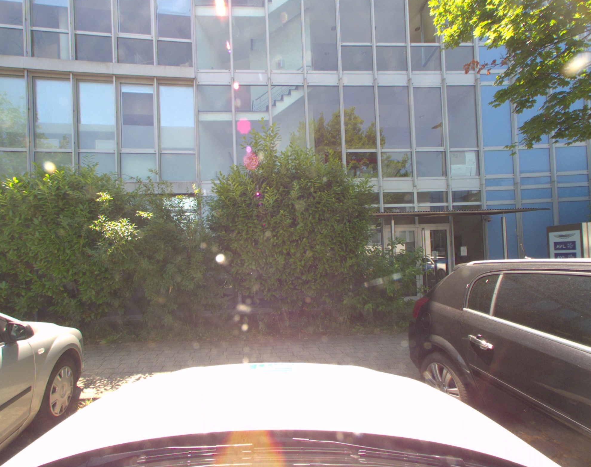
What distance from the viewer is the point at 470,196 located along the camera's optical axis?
11.3m

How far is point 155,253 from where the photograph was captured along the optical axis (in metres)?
4.94

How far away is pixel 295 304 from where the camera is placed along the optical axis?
5.85 meters

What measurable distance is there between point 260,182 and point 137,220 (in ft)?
8.26

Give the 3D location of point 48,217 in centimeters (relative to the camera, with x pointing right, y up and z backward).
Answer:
(-423, 29, -461)

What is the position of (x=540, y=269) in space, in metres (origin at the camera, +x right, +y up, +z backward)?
(1.59, -0.24, -2.07)

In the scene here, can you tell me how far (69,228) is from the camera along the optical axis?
462 cm

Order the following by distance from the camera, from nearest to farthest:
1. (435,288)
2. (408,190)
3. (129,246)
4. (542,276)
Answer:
(542,276) → (435,288) → (129,246) → (408,190)

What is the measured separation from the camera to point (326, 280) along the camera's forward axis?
5769 mm

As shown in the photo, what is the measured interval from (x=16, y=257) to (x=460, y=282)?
623 cm

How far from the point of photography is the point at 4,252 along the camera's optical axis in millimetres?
4578

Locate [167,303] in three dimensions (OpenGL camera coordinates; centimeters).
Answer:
(-223, -119, -477)

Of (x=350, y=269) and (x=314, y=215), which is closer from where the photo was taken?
(x=314, y=215)

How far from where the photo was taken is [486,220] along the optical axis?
1061 cm

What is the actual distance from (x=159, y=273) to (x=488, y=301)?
4.46m

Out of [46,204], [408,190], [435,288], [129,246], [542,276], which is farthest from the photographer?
[408,190]

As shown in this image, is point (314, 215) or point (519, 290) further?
point (314, 215)

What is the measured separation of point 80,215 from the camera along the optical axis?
4669mm

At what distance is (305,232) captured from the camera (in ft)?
17.6

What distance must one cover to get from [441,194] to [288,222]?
8.56 metres

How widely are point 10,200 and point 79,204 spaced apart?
978 millimetres

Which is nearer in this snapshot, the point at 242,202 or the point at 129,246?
the point at 129,246

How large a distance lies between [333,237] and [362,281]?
1410 millimetres
